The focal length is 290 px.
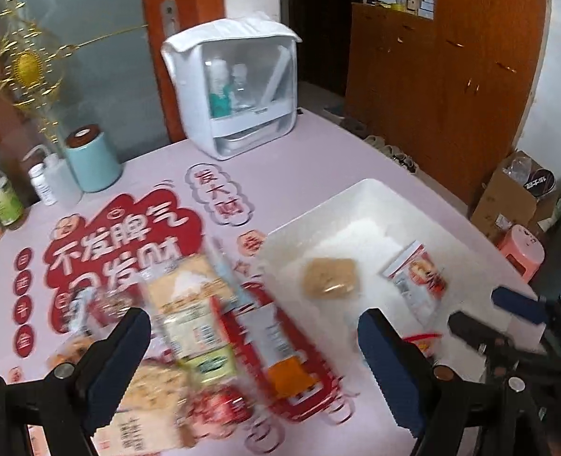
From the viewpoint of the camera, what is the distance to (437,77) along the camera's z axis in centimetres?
147.8

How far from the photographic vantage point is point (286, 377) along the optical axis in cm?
31.4

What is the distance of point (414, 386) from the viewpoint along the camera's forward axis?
2.66 inches

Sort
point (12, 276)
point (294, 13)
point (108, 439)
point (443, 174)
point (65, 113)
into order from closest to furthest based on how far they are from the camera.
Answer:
point (108, 439), point (12, 276), point (65, 113), point (443, 174), point (294, 13)

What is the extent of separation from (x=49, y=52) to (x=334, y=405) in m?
0.837

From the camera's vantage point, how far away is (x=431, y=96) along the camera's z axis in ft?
5.216

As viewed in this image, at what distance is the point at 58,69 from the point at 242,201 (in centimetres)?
53.4

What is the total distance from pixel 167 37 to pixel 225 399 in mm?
724

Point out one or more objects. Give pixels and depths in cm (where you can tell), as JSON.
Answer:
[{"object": "teal canister", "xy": [93, 160], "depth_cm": 52.2}, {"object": "pink stool", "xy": [522, 249]}, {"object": "white bin", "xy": [366, 193], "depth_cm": 47.7}, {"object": "cardboard box", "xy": [508, 198]}]

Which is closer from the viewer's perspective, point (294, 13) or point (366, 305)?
point (366, 305)

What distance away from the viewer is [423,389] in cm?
6.6

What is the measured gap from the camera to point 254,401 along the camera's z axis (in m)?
0.304

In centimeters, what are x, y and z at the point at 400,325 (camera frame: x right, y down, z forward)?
(17.5, 13.8, 37.5)

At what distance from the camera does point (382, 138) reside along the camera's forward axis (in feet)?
6.919

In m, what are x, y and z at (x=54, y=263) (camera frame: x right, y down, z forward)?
(-0.428, 0.067, 0.427)

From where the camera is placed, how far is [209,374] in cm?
31.1

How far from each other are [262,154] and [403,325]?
1.577ft

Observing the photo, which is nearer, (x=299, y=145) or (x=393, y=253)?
(x=393, y=253)
